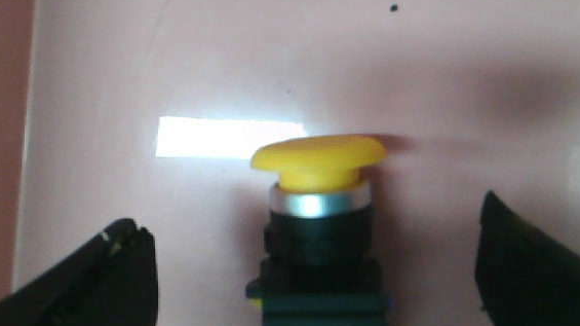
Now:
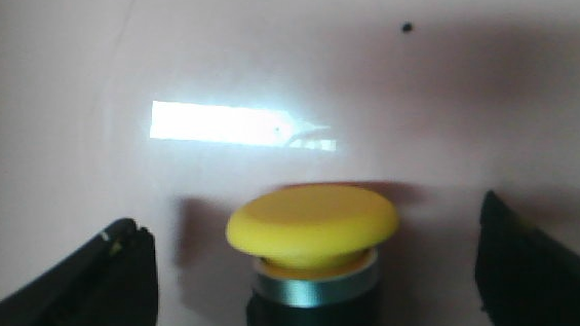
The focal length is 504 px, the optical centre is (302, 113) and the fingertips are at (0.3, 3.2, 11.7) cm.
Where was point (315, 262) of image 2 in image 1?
[321, 182]
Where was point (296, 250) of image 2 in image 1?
[305, 171]
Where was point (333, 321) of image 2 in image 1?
[334, 229]
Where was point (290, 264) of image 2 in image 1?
[299, 185]
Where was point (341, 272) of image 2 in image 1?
[341, 189]
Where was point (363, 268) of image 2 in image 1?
[359, 188]
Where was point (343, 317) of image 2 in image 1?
[342, 225]
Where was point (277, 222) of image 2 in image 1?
[290, 150]
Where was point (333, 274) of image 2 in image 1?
[335, 190]
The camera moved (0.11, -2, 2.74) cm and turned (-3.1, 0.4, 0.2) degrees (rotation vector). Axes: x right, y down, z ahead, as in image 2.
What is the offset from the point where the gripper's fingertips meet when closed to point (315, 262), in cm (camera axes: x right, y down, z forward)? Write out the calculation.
Match in image 1: (321, 182)
Lens distortion: small
Without the rotation = (321, 182) rotated by (3.1, -0.4, -0.2) degrees = (318, 154)
Disparity in y = 154 - 262 = -108 px
Pixels from centre = 154 - 113 = 41 px
Depth = (focal length * move down - pixels from centre * move ahead) / disparity = (504 * (-2) - 41 * 2.74) / (-108) = (-1008 - 112.34) / (-108) = -1120.34 / (-108) = 10.4 cm
Right of the camera = (x - centre x) * depth / focal length = (315 - 302) * 10.4 / 504 = 0.3 cm
Down from the camera = (y - centre y) * depth / focal length = (262 - 113) * 10.4 / 504 = 3.1 cm
From the fingertips = (right, down, depth) - fingertips = (0.3, 3.1, 10.4) - (0.3, 3.2, 11.7) = (0.0, -0.1, -1.3) cm
Would closing now pinch that exact spot? yes
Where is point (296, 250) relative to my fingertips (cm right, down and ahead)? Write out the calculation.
Match in image 1: (305, 171)
Lens distortion: small
Without the rotation = (305, 171) rotated by (3.1, -0.4, -0.2) degrees = (302, 144)
Disparity in y = 144 - 250 = -106 px
Pixels from centre = 144 - 113 = 31 px
Depth = (focal length * move down - pixels from centre * move ahead) / disparity = (504 * (-2) - 31 * 2.74) / (-106) = (-1008 - 84.94) / (-106) = -1092.94 / (-106) = 10.3 cm
Right of the camera = (x - centre x) * depth / focal length = (296 - 302) * 10.3 / 504 = -0.1 cm
Down from the camera = (y - centre y) * depth / focal length = (250 - 113) * 10.3 / 504 = 2.8 cm
From the fingertips = (right, down, depth) - fingertips = (-0.1, 2.8, 10.3) - (0.3, 3.2, 11.7) = (-0.4, -0.4, -1.4) cm
Would closing now pinch that exact spot? yes
